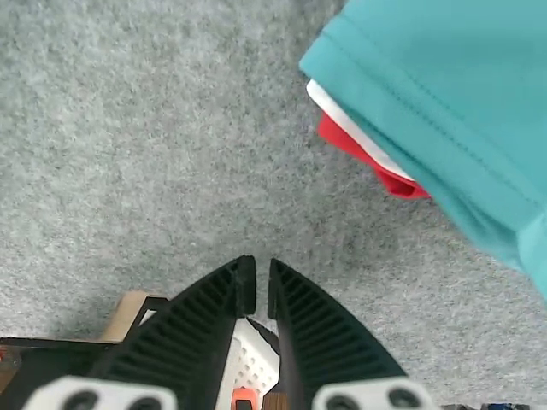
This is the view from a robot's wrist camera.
<question>Which one is more distant from the lens: the point at (106, 127) or the point at (22, 245)?
[a] the point at (22, 245) [b] the point at (106, 127)</question>
<answer>a</answer>
<question>Give the depth of the point at (77, 14) relative to the camera.
[a] 163 millimeters [b] 263 millimeters</question>
<answer>a</answer>
<question>Which is more close to camera, the point at (377, 313) or the point at (505, 254)?
[a] the point at (505, 254) [b] the point at (377, 313)</question>
<answer>a</answer>
<question>Give the depth of the point at (44, 156) relative to the camera.
[a] 202 millimeters [b] 337 millimeters [c] 121 millimeters [d] 562 millimeters</question>
<answer>a</answer>
<question>Looking at this photo, what's the depth of the point at (119, 57)?
[a] 171 millimeters [b] 89 millimeters</question>
<answer>a</answer>
